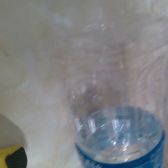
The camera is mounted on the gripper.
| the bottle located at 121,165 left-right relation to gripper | Right. |
